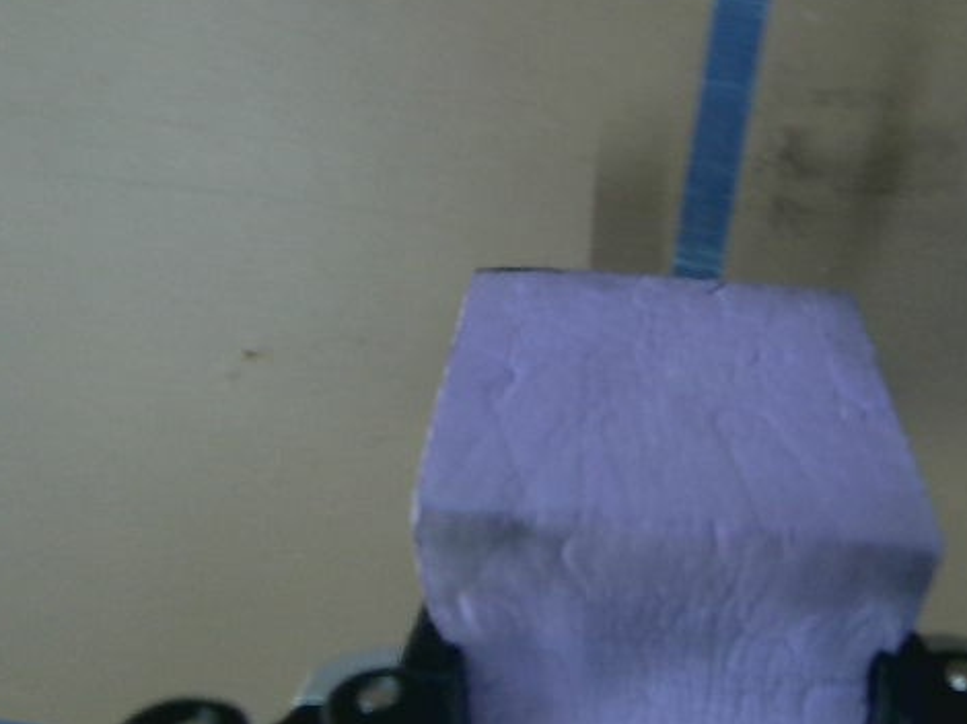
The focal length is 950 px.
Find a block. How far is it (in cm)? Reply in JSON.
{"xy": [673, 502], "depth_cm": 12.3}
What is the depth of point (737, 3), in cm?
17.2
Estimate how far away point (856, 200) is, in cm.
18.4
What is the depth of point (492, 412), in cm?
13.4
